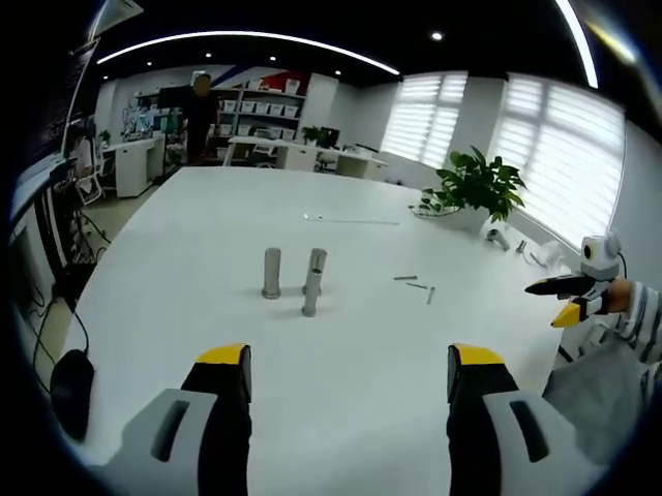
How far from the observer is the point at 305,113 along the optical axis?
14.287ft

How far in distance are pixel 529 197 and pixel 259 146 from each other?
15.630 feet

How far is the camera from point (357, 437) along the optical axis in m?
0.140

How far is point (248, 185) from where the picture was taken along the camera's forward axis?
2.169 ft

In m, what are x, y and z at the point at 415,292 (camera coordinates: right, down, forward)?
(0.118, 0.068, 0.356)

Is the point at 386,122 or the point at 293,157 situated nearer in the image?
the point at 293,157

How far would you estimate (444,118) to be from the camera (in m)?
2.698

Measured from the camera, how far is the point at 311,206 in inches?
23.99

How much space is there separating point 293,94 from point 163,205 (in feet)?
16.388

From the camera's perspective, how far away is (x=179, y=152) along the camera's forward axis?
2.756m

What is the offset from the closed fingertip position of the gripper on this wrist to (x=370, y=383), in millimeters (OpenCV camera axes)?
(22, 76, 80)

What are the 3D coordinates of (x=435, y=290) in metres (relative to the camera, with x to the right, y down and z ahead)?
(0.166, 0.071, 0.379)

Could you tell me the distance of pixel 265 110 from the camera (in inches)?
153.36

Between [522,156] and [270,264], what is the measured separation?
9.194ft

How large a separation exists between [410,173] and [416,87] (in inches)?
70.58

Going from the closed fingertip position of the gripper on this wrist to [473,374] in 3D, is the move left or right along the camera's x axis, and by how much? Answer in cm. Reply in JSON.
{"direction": "right", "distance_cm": 5.2}

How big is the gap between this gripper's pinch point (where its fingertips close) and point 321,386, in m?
0.100

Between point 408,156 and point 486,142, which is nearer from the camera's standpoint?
point 486,142

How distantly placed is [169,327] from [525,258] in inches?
48.28

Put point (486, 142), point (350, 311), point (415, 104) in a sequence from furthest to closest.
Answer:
point (415, 104), point (486, 142), point (350, 311)

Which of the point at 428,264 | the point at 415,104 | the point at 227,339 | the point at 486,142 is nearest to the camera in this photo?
the point at 227,339

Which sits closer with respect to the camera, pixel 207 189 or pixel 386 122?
pixel 207 189

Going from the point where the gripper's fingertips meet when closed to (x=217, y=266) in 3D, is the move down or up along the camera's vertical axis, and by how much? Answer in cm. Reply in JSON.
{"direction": "up", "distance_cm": 3.9}

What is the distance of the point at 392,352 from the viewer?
23.7 cm

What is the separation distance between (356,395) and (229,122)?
209.26 inches

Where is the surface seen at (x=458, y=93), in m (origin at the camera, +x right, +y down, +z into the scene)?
(1.706, -2.415, 2.341)

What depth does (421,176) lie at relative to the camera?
3224mm
